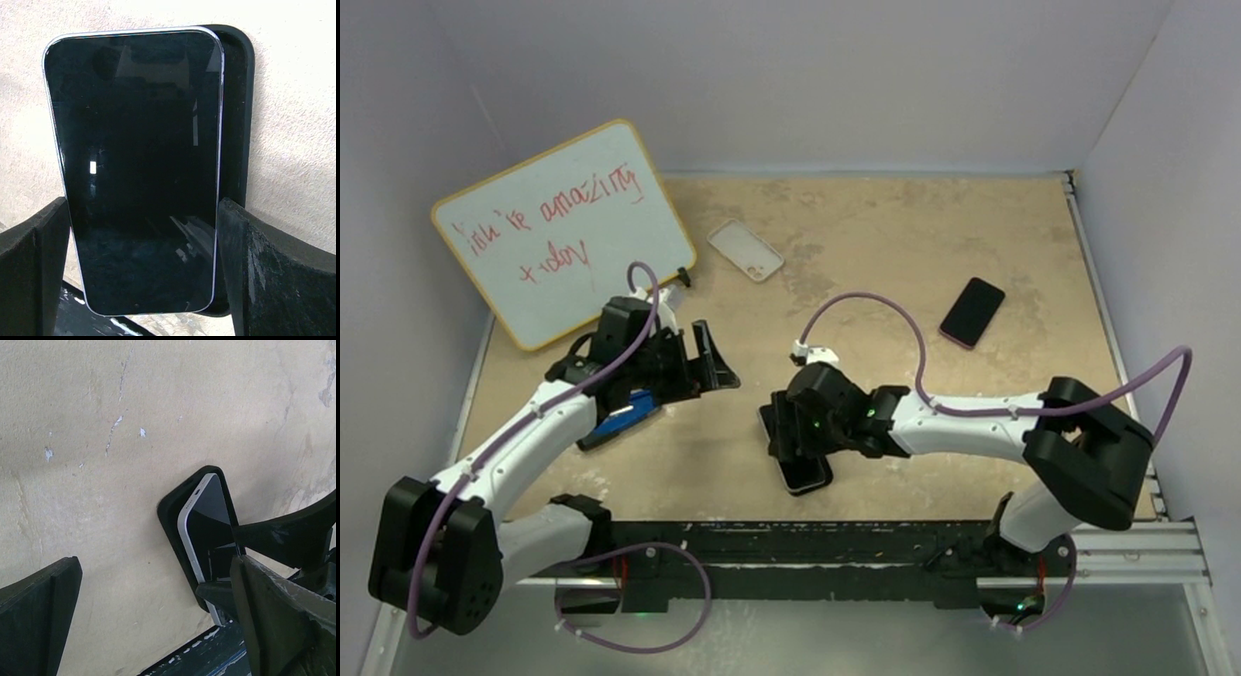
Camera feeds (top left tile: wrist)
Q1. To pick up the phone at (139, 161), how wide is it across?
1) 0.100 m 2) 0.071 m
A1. 2) 0.071 m

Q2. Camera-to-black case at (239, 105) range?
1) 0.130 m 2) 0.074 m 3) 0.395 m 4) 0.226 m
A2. 1) 0.130 m

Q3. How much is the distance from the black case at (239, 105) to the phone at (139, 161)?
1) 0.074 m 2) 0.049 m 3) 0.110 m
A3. 2) 0.049 m

